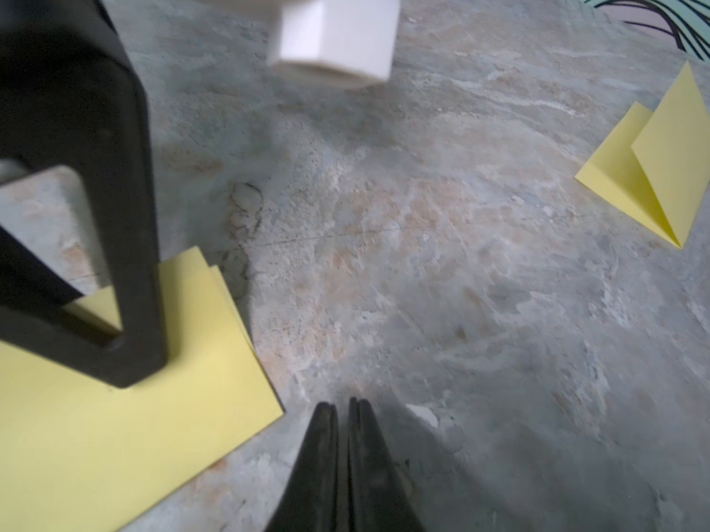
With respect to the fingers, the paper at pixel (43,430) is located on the left.
